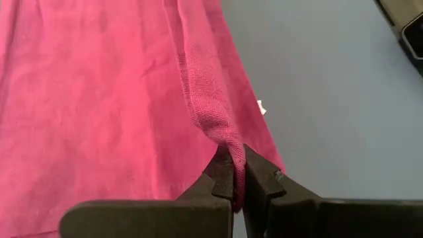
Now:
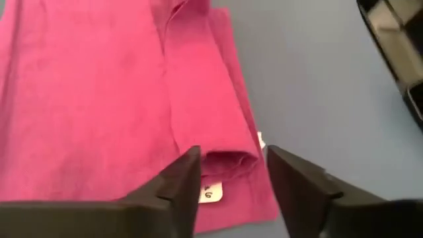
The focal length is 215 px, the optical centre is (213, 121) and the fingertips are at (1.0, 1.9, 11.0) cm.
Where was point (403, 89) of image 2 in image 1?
[398, 33]
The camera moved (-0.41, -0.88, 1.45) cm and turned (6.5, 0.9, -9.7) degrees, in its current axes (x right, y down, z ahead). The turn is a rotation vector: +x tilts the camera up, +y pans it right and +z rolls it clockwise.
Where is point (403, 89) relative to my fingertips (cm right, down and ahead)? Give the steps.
In image 1: (398, 33)
Lens distortion: small
With the camera's turn undone = (398, 33) rotated by (-6.5, -0.9, 9.7) degrees = (396, 91)
Shift in x = 396 - 403 = -7 px, too small to triangulate
Estimated depth ≈ 24.8 cm
Right of the camera ≈ 22.3 cm
Down from the camera ≈ -3.7 cm
Offset = (right, down, depth) - fingertips = (22.3, -3.7, 24.8) - (1.0, 1.9, 11.0) = (21.3, -5.6, 13.8) cm
Between the fingers? no
